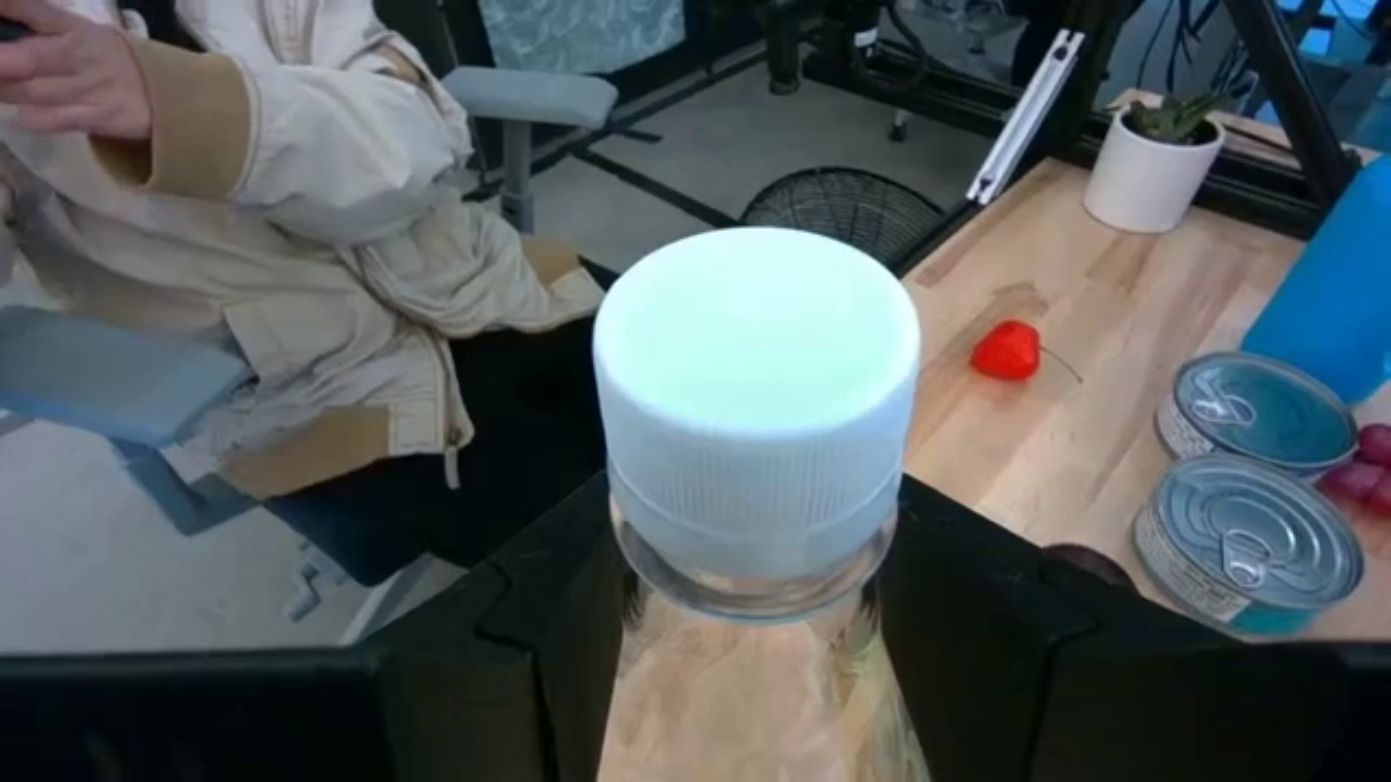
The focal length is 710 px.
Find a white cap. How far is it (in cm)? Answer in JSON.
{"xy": [755, 329], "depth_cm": 6.3}
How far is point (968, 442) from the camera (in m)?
0.418
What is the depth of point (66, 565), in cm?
118.6
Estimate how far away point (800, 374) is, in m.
0.059
